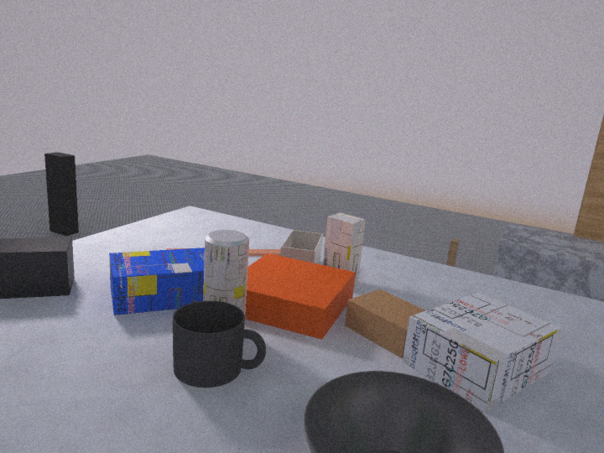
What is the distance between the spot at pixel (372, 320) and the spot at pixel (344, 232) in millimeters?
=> 177 mm
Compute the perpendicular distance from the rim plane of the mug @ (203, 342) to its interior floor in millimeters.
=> 61 mm
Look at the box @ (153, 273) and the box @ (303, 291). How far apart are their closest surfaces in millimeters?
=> 9 mm
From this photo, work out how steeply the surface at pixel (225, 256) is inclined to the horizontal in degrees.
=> 90°
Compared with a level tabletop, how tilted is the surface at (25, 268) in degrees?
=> 90°
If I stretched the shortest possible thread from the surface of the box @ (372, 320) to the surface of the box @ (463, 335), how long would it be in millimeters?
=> 5 mm
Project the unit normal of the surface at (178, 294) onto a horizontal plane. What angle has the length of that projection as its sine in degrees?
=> 90°
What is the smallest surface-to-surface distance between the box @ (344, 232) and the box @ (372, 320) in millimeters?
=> 83 mm
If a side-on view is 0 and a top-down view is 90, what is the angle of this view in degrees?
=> 17°
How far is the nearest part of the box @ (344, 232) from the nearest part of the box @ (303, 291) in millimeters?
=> 20 mm
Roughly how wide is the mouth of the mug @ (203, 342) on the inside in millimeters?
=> 75 mm
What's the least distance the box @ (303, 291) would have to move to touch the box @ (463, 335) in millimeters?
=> 105 mm
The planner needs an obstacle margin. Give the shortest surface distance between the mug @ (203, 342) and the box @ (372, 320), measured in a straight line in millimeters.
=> 168 mm
